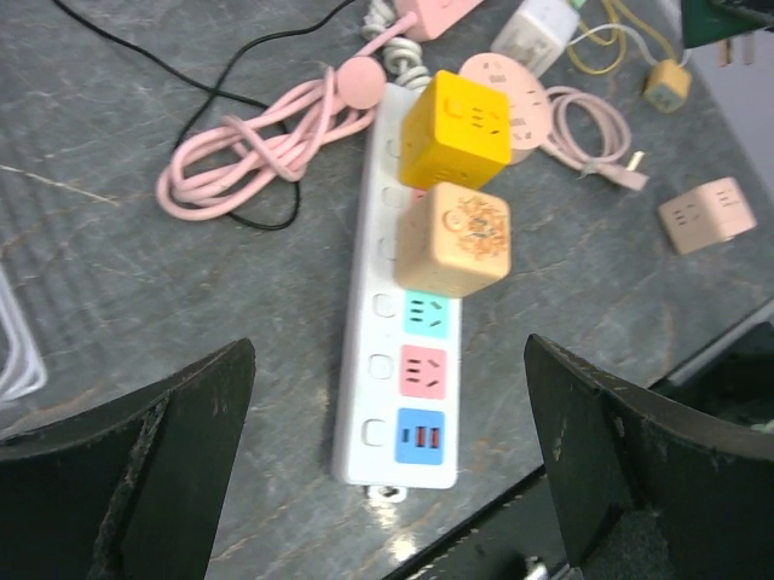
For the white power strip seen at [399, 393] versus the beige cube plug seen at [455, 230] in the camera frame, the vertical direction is down.
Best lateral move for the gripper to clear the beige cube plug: left.
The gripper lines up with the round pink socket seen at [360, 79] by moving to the left.
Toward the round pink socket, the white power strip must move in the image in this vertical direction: up.
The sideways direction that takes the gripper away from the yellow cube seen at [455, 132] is left.
